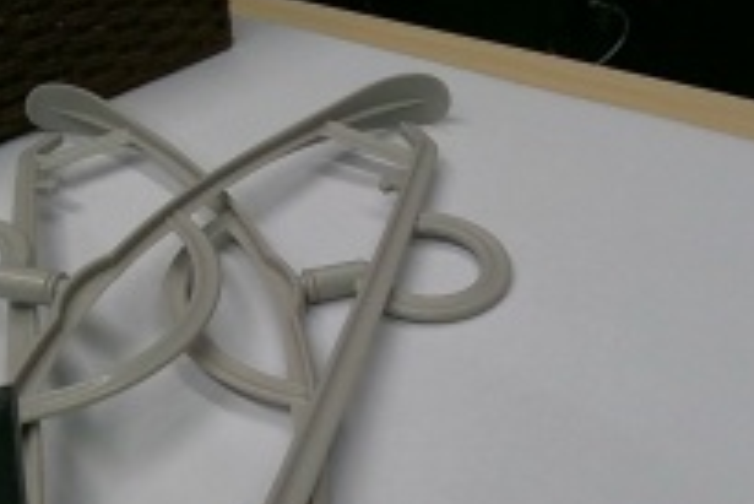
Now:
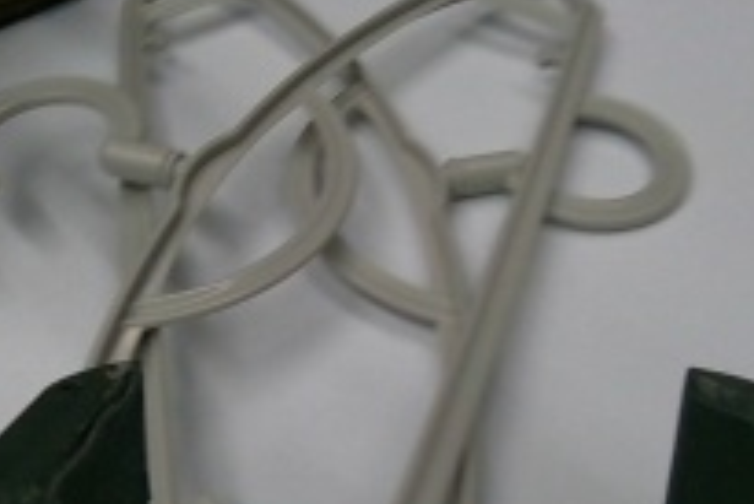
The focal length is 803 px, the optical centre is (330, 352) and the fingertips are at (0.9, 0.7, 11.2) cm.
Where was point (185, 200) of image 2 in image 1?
[65, 311]
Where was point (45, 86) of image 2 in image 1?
out of view
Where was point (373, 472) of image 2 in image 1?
out of view
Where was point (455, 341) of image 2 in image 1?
[304, 415]
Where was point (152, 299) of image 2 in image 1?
[33, 397]
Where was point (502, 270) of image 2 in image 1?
[346, 352]
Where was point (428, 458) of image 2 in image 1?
out of view
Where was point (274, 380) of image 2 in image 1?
[147, 467]
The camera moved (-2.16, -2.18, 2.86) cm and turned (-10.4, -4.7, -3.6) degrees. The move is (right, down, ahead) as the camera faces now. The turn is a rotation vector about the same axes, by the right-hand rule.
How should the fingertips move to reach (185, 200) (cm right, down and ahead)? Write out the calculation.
Same point in image 1: (65, 311)
Lens distortion: small
Corrected for the turn = (65, 311) rotated by (10.4, 4.7, 3.6) degrees = (138, 150)
Shift in y = 150 − 200 = -50 px
Pixels from centre = 150 − 352 = -202 px
Depth = (focal length × move down − pixels from centre × move ahead) / shift = (803 × (-2.18) − (-202) × 2.86) / (-50) = (-1750.54 − (-577.72)) / (-50) = -1172.82 / (-50) = 23.5 cm
Right of the camera = (x − centre x) × depth / focal length = (185 − 330) × 23.5 / 803 = -4.2 cm
Down from the camera = (y − centre y) × depth / focal length = (200 − 352) × 23.5 / 803 = -4.4 cm
Offset = (right, down, depth) − fingertips = (-4.2, -4.4, 23.5) − (0.9, 0.7, 11.2) = (-5.1, -5.1, 12.3) cm
Would the fingertips close on that exact spot? no
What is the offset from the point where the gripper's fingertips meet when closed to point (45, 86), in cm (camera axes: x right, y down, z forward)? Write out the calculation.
Same point in image 1: out of view, so can't triangulate
Estimated depth ≈ 27.7 cm
Right of the camera = (x − centre x) × depth / focal length = (45 − 330) × 27.7 / 803 = -9.8 cm
Down from the camera = (y − centre y) × depth / focal length = (86 − 352) × 27.7 / 803 = -9.2 cm
Offset = (right, down, depth) − fingertips = (-9.8, -9.2, 27.7) − (0.9, 0.7, 11.2) = (-10.7, -9.9, 16.5) cm
Would the fingertips close on that exact spot? no
